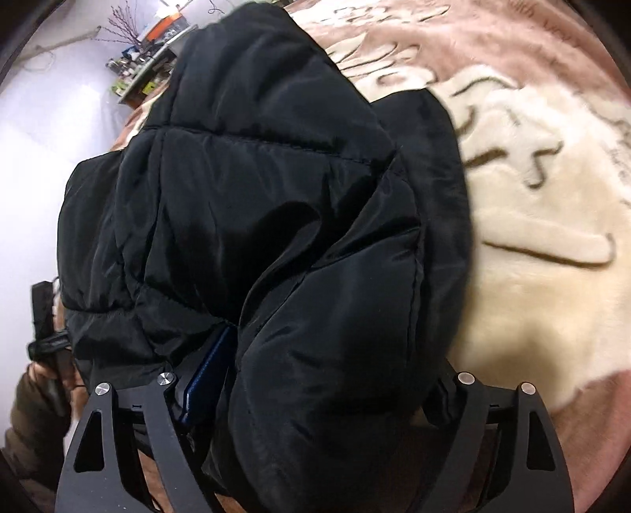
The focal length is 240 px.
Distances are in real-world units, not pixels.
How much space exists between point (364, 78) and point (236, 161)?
0.208 m

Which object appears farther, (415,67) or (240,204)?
(415,67)

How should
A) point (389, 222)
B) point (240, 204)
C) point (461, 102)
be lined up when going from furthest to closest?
point (461, 102) > point (240, 204) > point (389, 222)

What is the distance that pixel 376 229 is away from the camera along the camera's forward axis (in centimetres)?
9.5

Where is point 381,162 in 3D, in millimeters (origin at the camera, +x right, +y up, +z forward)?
(32, 49, 105)

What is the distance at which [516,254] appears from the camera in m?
0.106

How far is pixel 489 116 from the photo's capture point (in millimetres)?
128

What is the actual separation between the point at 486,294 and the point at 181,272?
17.5 centimetres

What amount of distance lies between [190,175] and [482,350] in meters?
0.194

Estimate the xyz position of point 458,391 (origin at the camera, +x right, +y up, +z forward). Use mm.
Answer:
(54, -48, 71)

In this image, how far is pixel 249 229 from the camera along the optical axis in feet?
0.366

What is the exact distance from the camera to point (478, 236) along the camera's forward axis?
120 millimetres

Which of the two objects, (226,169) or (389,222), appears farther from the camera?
(226,169)

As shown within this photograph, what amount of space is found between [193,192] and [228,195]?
0.027 m

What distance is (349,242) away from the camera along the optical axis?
9.5cm

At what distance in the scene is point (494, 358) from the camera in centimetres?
9.6

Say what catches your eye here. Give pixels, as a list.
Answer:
- jacket (275, 205)
- cluttered shelf (150, 35)

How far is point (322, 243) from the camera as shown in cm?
10.4
